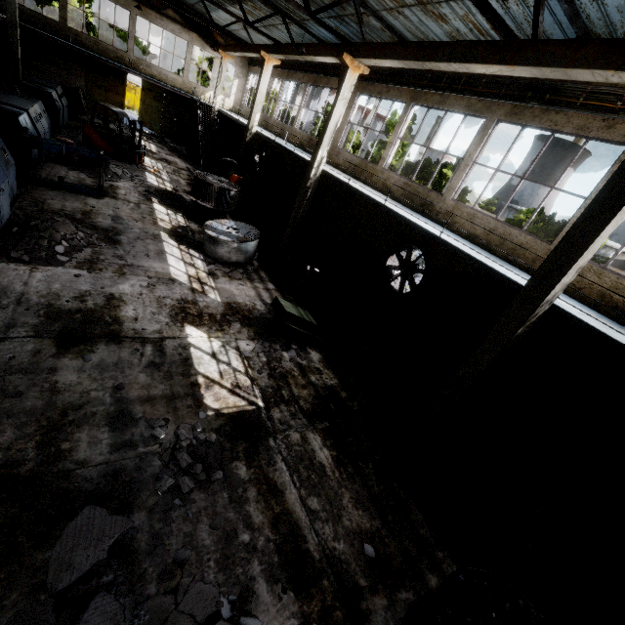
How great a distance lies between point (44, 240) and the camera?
8.25 metres

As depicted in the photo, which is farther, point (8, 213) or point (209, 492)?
point (8, 213)

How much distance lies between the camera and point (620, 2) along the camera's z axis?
21.0ft

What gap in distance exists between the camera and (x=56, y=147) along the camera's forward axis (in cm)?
1031

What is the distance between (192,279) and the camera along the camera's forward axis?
9789mm

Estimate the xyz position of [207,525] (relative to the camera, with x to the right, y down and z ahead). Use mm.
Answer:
(-1485, 3019, 4422)

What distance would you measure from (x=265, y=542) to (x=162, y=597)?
1374 mm

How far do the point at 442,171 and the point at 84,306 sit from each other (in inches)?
1218

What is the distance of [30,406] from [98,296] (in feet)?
11.0

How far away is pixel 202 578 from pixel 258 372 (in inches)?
156

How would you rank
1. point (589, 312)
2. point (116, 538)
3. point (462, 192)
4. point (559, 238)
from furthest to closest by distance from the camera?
1. point (462, 192)
2. point (559, 238)
3. point (589, 312)
4. point (116, 538)

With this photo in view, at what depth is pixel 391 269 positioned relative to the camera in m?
13.1

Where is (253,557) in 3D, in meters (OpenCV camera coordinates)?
(-0.82, 3.38, 4.32)

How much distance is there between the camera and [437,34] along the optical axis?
1101cm

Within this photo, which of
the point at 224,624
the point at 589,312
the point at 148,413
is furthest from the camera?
the point at 589,312

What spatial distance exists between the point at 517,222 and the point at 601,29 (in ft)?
58.0

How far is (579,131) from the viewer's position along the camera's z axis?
816 cm

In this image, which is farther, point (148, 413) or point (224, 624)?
point (148, 413)

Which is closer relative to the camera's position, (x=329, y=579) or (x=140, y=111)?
(x=329, y=579)

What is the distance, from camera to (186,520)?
4375 mm

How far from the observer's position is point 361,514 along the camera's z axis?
5.43 metres

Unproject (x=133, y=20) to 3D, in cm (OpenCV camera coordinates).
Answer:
(-1346, -2189, 2347)

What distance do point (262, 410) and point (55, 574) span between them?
364 centimetres
